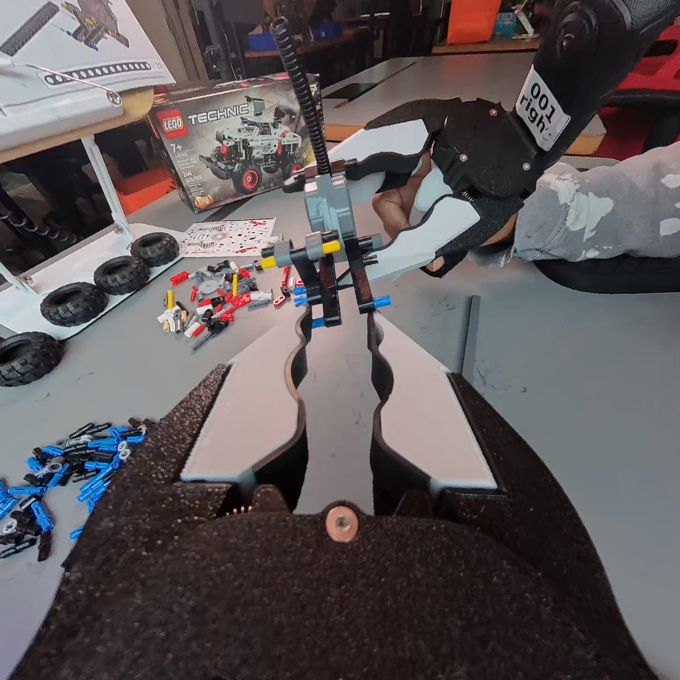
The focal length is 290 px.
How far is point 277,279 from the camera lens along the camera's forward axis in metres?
0.347

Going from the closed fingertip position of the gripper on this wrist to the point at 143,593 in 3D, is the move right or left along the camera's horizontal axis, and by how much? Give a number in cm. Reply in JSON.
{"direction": "left", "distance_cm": 3.0}

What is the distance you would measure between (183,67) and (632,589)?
5.355 metres

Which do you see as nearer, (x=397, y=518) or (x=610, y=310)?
(x=397, y=518)

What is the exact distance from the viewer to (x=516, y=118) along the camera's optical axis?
0.192 metres

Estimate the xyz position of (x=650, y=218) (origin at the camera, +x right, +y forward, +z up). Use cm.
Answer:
(27.8, 25.6, 10.9)

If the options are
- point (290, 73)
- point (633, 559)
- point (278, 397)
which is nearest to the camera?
point (278, 397)

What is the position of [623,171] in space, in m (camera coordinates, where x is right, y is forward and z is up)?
(0.253, 0.254, 0.150)

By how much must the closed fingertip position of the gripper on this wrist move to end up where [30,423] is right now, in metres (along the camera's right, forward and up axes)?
(-0.259, 0.087, -0.085)

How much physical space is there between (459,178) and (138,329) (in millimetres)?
332

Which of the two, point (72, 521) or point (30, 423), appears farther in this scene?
point (30, 423)

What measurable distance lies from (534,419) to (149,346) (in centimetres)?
34.9

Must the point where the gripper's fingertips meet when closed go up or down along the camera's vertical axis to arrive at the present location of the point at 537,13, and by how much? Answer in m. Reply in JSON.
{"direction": "up", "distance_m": 2.549}

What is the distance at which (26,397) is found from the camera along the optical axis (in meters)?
0.257

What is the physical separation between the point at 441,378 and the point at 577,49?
174 mm

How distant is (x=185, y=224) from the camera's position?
46.0 centimetres

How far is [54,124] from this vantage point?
261 mm

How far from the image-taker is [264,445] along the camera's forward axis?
0.070 meters

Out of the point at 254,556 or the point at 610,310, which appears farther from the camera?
the point at 610,310

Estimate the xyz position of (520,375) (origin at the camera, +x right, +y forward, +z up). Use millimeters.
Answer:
(150, 237, -29)

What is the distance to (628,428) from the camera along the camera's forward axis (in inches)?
7.98

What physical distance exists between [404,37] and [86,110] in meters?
3.664

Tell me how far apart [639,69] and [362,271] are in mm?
1238

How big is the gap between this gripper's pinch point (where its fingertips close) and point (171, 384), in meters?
0.191

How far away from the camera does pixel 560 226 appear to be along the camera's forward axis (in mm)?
255

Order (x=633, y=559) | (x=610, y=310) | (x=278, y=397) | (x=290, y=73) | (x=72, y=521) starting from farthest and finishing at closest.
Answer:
1. (x=610, y=310)
2. (x=72, y=521)
3. (x=633, y=559)
4. (x=290, y=73)
5. (x=278, y=397)

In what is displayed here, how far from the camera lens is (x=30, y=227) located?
122.7 centimetres
